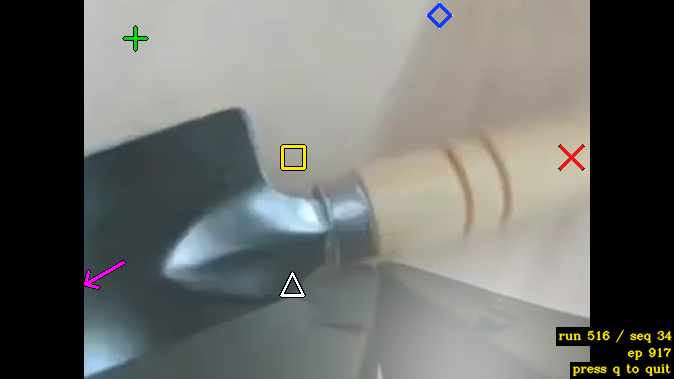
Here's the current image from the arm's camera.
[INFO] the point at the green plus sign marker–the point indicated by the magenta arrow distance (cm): 4
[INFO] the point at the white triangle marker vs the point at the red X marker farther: point at the red X marker
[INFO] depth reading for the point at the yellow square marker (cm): 11
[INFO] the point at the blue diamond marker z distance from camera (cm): 12
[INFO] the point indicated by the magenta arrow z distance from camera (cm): 8
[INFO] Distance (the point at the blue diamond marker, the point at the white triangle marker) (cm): 6
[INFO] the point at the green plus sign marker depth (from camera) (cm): 10
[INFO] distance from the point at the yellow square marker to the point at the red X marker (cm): 6
